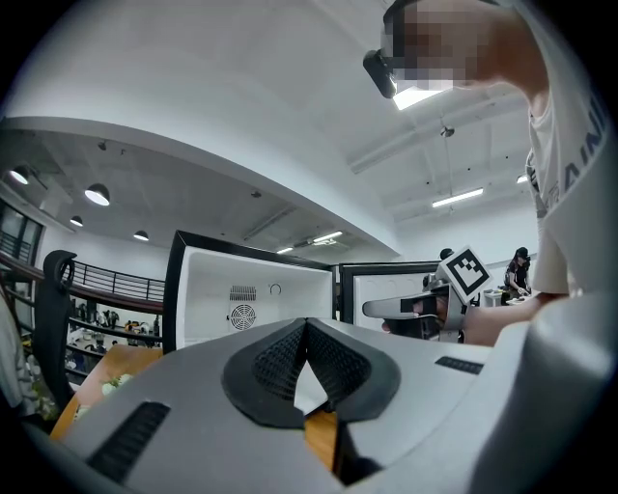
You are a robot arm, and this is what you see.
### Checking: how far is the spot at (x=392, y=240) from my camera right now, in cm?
378.1 centimetres

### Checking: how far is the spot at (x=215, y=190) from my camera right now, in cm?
251.2 centimetres

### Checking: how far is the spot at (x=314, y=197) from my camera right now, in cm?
175.1 centimetres

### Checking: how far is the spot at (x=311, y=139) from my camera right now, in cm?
193.2 centimetres

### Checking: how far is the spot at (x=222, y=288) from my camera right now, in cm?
39.2 centimetres

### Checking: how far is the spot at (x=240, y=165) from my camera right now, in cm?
111.6 centimetres

